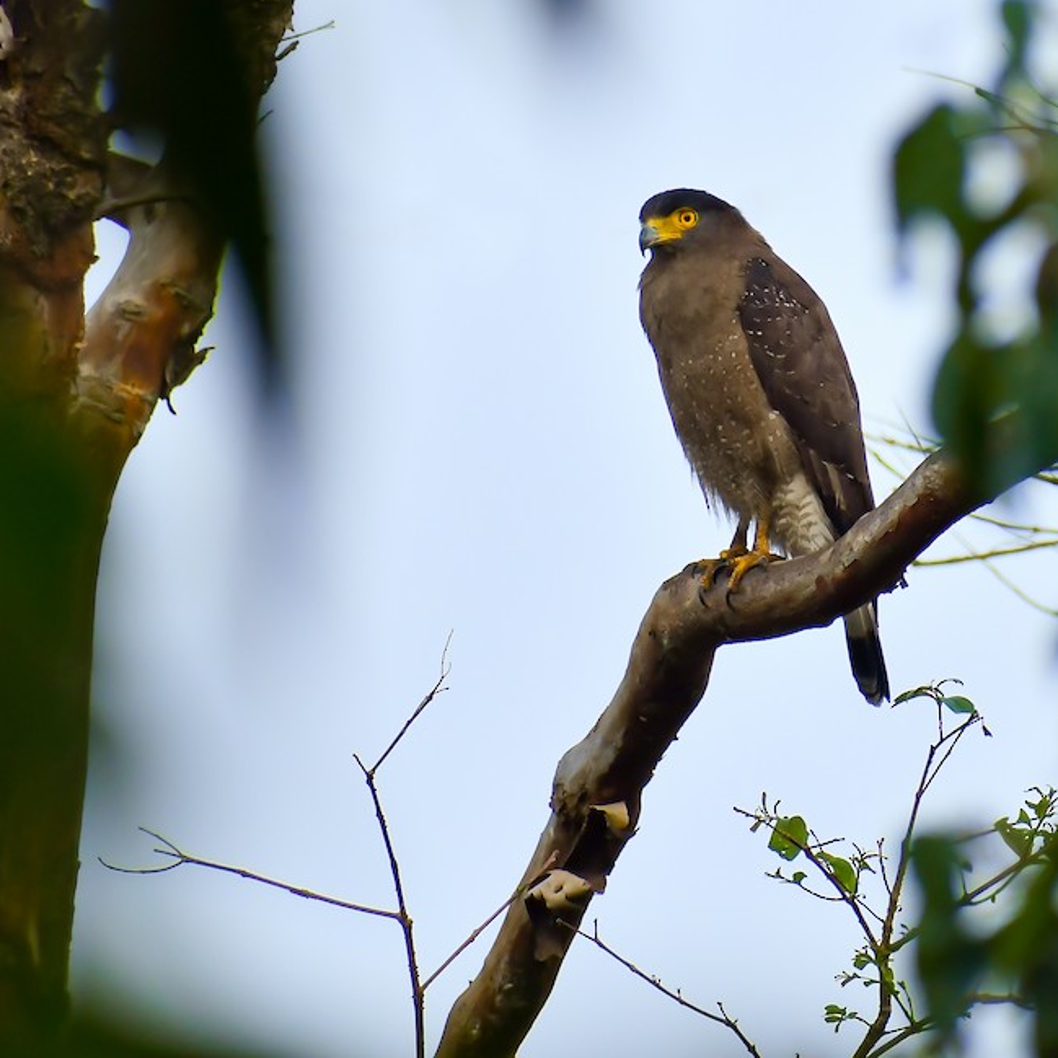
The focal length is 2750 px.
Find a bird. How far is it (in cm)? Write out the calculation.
Position in the image: (757, 396)
Endpoints: (675, 188), (874, 701)
Apparent span = sqrt((874 - 675)**2 + (701 - 188)**2) = 550 px
Actual span ~ 59.0 cm
Depth = focal length * actual span / apparent span = 2750 * 59.0 / 550 = 295.0 cm
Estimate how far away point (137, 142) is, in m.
1.17
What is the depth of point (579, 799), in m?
2.43
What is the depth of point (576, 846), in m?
2.44
